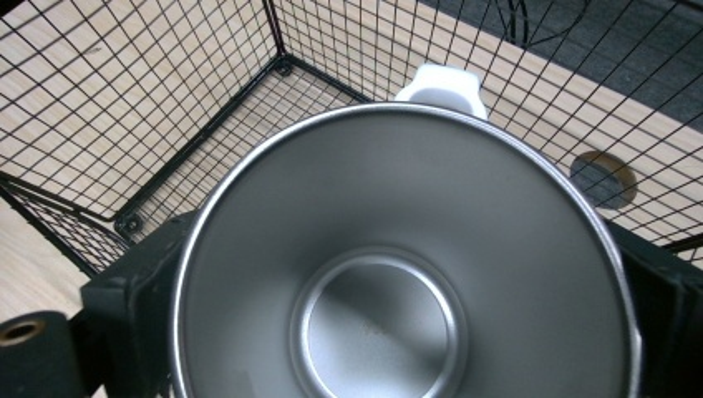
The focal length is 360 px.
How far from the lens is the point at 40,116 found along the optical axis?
31.2 centimetres

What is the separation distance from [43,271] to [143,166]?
10.3 cm

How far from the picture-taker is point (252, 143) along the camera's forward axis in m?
0.295

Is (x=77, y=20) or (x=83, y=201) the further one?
(x=77, y=20)

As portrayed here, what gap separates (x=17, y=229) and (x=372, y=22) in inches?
13.46

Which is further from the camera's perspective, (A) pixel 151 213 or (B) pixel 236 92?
(B) pixel 236 92

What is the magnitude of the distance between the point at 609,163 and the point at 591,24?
3.507 ft

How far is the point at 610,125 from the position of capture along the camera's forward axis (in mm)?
290

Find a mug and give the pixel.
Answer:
(398, 249)

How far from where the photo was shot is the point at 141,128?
0.300 metres

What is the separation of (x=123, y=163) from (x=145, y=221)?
56 millimetres

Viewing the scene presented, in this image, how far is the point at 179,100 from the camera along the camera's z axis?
0.310m

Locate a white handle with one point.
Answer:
(441, 88)

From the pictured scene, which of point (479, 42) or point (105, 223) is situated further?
point (479, 42)

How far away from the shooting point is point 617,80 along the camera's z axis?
36.35 inches

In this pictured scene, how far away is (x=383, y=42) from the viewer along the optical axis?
1.079ft

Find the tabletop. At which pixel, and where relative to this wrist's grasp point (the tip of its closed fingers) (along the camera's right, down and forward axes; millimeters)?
[604, 178], offset (183, -22, 159)

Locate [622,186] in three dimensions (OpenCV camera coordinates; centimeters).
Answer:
(20.8, -0.9, 27.3)

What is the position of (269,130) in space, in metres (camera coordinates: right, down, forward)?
(-0.067, -0.057, 0.298)

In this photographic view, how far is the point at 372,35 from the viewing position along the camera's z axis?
13.09 inches
